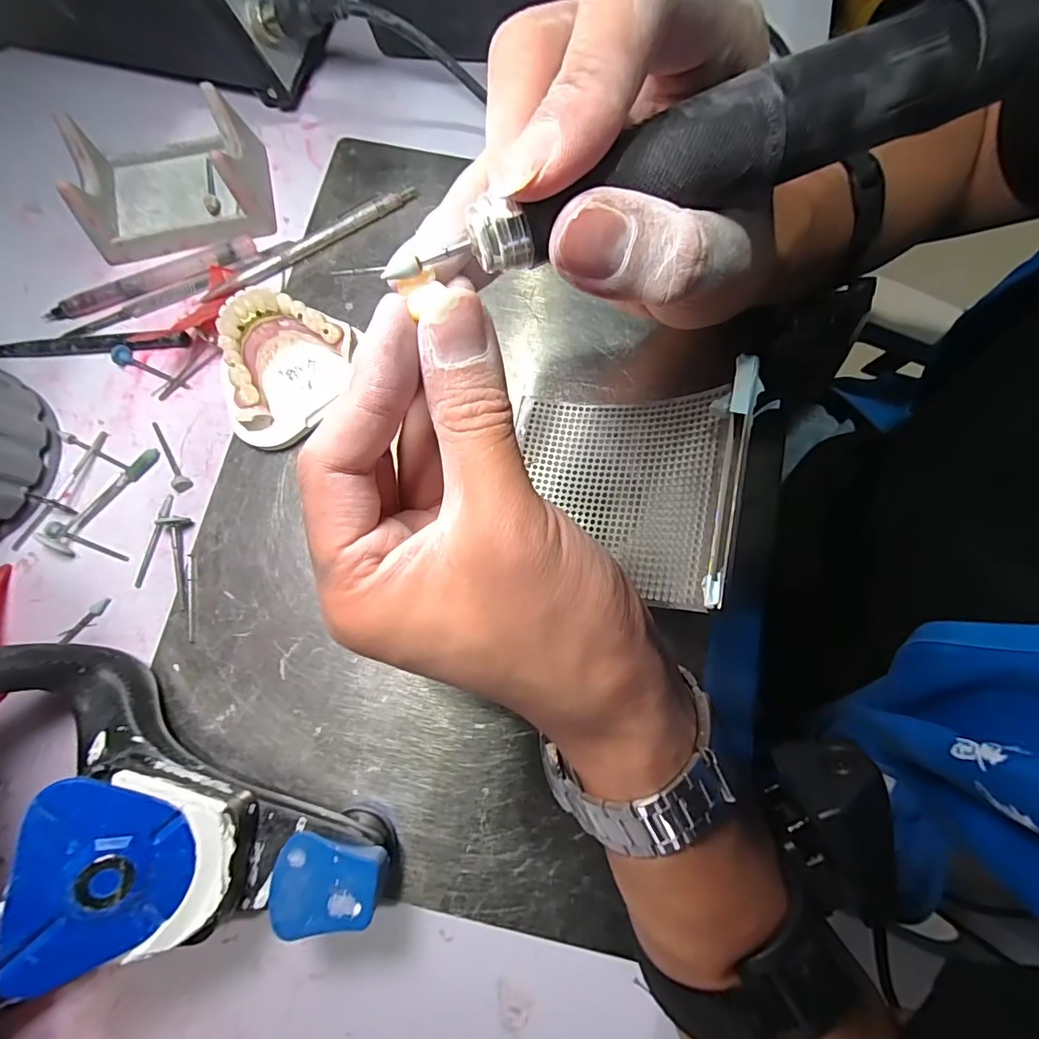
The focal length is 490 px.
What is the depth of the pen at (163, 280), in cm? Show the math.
Opposite edges: (44, 318), (254, 243)
True size across the line of sight ≈ 12.7 cm
Size in the image = √((254 - 44)² + (318 - 243)²) = 223 px
Distance = focal length × true size / size in the image = 490 × 12.7 / 223 = 27.9 cm
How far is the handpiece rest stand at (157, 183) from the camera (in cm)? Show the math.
Opposite edges: (59, 194), (267, 153)
True size across the line of sight ≈ 12.0 cm
Size in the image = √((267 - 59)² + (194 - 153)²) = 212 px
Distance = focal length × true size / size in the image = 490 × 12.0 / 212 = 27.7 cm
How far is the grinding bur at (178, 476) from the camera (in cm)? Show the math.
Opposite edges: (151, 423), (190, 489)
True size across the line of sight ≈ 4.1 cm
Size in the image = √((190 - 151)² + (489 - 423)²) = 77 px
Distance = focal length × true size / size in the image = 490 × 4.1 / 77 = 26.1 cm
